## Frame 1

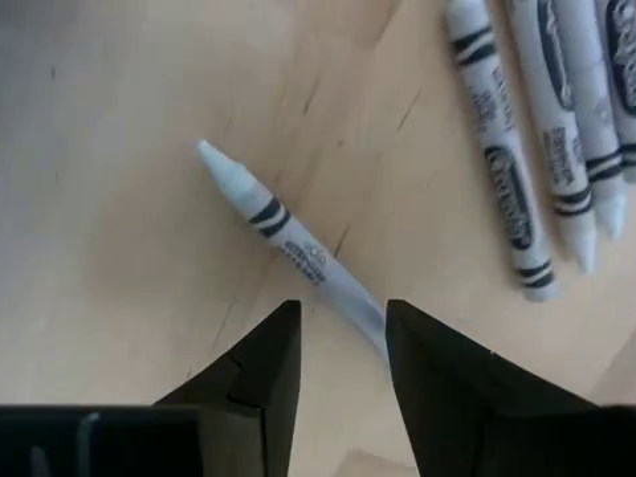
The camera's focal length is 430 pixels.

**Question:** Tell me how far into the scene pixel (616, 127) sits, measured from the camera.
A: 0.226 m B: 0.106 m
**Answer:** B

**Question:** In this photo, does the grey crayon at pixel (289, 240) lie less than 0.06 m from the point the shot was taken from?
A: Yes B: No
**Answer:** B

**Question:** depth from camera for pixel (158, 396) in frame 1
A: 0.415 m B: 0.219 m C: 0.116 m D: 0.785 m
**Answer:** C

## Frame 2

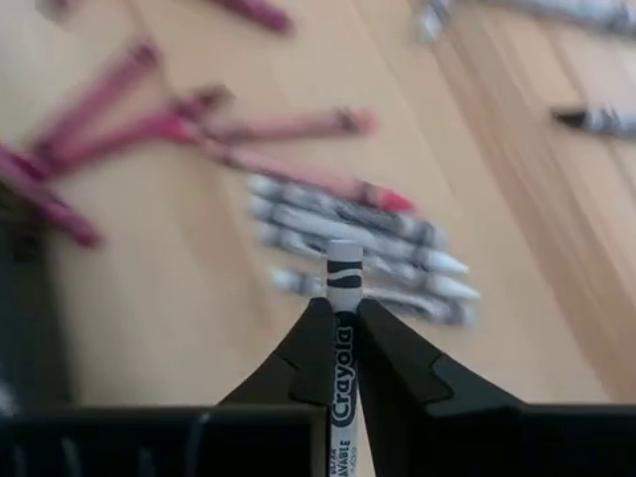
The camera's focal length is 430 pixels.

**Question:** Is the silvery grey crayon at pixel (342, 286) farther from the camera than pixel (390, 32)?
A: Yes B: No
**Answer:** B

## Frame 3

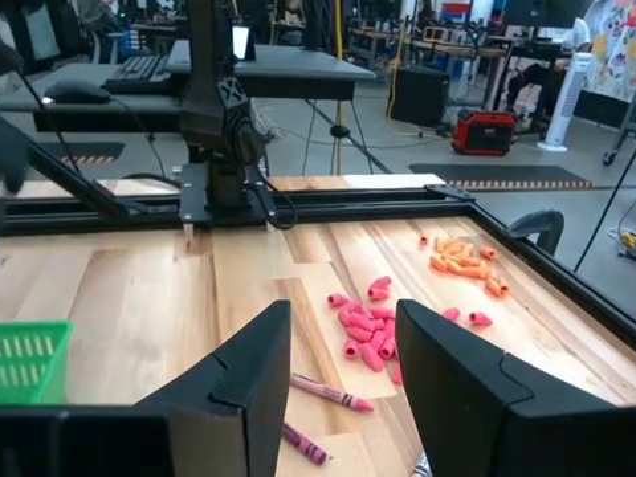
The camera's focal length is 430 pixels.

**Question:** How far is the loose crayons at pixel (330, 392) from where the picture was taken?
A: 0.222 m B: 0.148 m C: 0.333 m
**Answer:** C

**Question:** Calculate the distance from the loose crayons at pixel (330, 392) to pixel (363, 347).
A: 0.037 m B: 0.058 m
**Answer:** B

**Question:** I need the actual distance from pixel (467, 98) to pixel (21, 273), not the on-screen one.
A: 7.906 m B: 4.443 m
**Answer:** B

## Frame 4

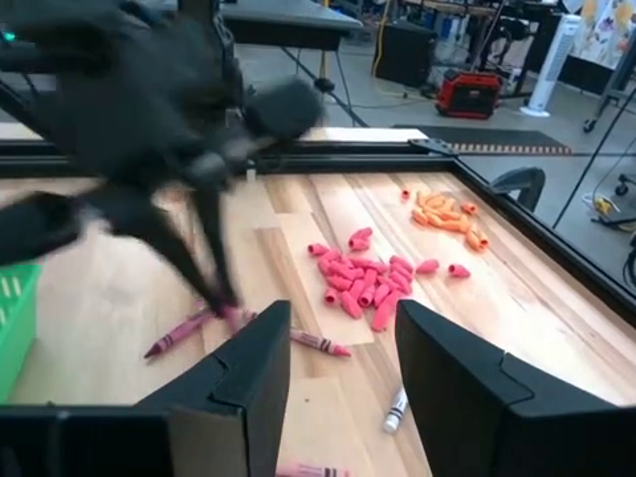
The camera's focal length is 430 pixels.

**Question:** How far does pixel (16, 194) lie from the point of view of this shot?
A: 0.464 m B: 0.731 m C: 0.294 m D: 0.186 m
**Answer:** A

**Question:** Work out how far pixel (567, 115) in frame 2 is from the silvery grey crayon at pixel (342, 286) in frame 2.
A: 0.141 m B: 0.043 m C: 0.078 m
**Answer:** A

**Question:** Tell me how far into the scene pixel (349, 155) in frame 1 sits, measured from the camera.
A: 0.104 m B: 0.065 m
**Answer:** A

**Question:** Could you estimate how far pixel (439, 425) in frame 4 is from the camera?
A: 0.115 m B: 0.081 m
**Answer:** B

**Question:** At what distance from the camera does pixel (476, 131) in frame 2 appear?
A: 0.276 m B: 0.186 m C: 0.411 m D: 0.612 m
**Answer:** B

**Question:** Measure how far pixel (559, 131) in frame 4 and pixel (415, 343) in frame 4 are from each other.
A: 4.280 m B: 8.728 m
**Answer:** A

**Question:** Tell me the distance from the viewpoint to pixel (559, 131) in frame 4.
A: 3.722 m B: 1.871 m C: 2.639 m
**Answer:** A

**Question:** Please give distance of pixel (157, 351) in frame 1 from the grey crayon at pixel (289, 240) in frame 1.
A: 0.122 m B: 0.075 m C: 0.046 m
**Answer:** C

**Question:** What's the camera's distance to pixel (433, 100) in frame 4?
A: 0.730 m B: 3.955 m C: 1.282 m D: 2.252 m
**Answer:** B

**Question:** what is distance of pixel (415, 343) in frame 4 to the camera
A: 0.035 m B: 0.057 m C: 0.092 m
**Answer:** C

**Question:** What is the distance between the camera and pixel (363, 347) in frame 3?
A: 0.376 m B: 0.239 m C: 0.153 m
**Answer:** A

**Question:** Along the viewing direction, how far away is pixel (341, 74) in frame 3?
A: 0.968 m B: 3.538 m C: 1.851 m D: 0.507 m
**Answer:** A

